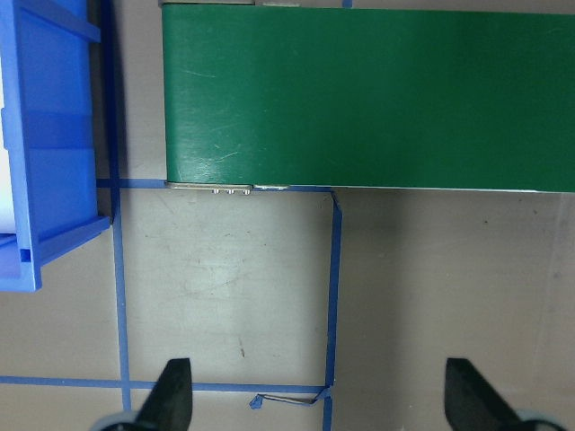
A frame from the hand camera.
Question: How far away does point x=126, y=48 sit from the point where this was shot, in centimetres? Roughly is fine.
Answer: around 42 centimetres

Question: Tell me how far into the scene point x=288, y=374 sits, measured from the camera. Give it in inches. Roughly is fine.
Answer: around 19 inches

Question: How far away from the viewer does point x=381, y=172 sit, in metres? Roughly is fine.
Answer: around 0.37 metres

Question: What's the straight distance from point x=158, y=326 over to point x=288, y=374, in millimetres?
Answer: around 161 millimetres

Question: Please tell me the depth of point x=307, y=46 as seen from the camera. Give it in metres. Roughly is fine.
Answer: around 0.36 metres

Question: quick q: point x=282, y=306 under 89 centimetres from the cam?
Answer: yes

